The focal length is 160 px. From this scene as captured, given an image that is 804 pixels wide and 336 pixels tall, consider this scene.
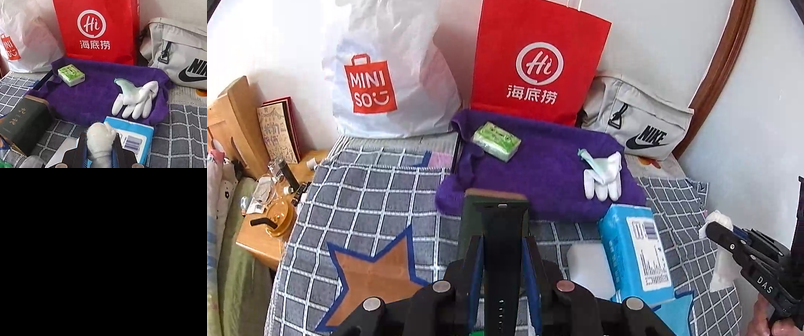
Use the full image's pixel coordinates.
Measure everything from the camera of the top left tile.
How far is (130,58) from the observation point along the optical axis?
0.45 metres

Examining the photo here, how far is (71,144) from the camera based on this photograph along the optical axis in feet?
0.87

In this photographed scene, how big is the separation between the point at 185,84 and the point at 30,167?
0.44m

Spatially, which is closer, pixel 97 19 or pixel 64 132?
pixel 64 132

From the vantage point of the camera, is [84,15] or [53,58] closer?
[84,15]

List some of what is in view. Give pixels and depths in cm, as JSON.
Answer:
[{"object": "dark green box", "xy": [25, 123], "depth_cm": 27.6}, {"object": "green tissue pack", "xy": [71, 74], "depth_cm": 44.6}, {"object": "blue wipes pack", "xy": [131, 135], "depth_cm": 24.1}, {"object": "grey Nike bag", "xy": [197, 60], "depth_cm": 35.2}, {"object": "red paper bag", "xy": [96, 27], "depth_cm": 41.7}, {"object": "crumpled white tissue", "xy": [100, 153], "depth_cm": 9.7}]

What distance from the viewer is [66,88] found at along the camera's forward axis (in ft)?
1.45

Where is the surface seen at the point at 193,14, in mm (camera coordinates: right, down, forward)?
(288, -229, 407)

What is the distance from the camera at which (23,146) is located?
264mm

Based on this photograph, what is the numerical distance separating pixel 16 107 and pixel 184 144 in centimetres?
37.2

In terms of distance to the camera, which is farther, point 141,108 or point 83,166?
point 141,108

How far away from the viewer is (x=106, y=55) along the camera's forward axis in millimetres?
464

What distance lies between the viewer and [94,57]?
0.48m

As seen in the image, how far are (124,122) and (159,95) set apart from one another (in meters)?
0.13

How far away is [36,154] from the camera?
284mm

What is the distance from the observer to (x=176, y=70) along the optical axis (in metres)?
0.39

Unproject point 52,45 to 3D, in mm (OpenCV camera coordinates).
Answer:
(-172, -134, 497)

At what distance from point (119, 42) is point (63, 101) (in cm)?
22.1
